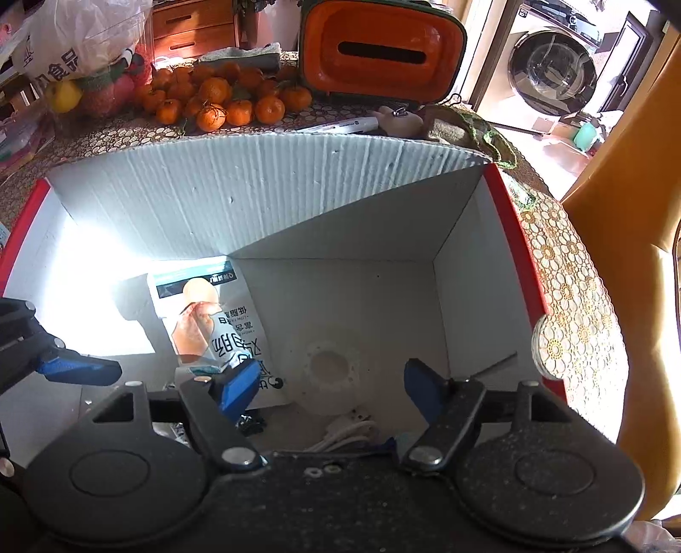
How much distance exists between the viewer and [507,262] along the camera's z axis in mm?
136

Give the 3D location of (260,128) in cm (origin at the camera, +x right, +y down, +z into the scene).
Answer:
(-8.1, -17.9, 31.3)

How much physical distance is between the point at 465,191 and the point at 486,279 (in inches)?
2.13

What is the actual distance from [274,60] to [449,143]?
0.32 metres

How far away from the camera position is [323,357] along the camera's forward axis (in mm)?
202

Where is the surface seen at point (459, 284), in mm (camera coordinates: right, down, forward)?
(81, -4, 194)

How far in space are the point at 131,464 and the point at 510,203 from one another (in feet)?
0.56

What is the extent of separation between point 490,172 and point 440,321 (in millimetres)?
112

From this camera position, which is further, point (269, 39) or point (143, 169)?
point (269, 39)

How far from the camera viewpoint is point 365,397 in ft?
0.63

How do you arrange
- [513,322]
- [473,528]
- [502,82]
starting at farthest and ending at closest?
[502,82], [513,322], [473,528]

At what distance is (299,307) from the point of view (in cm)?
21.6

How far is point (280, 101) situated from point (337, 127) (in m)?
0.07

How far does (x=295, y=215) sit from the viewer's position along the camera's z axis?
0.19 m

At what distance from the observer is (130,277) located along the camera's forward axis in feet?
0.71

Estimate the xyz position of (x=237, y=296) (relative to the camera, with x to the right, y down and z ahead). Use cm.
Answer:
(-6.7, 0.4, 21.3)

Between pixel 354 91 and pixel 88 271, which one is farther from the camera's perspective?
pixel 354 91

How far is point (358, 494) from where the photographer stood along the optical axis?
0.04 meters

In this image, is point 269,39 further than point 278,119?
Yes

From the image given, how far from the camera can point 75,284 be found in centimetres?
17.0

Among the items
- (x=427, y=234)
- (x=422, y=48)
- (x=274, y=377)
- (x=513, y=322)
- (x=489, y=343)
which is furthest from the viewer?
(x=422, y=48)

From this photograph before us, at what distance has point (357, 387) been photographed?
7.65 inches

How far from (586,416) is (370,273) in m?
0.23
